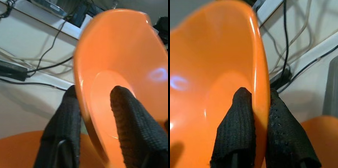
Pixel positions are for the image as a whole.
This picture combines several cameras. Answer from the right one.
- What's the depth of the spot at (326, 51) in this frame? [cm]
- 42.7 cm, roughly.
- What's the depth of the orange bowl at (201, 69) in this frame? [cm]
- 19.5 cm, roughly.
- What's the depth of the spot at (277, 85) in this frame? [cm]
- 51.0 cm, roughly.
- What's the depth of the spot at (252, 79) in this frame? [cm]
- 7.6 cm, roughly.
- What's the depth of the spot at (239, 10) in this frame? [cm]
- 10.0 cm, roughly.
- What's the depth of the spot at (203, 78) in this frame? [cm]
- 19.9 cm, roughly.
- Of the two, the spot at (335, 52) and the spot at (202, 134), which is closest to the camera?
- It looks like the spot at (202, 134) is nearer.
- Please estimate how far the orange bowl at (201, 69) lies from the spot at (326, 51). [cm]
- My estimate is 36.7 cm.
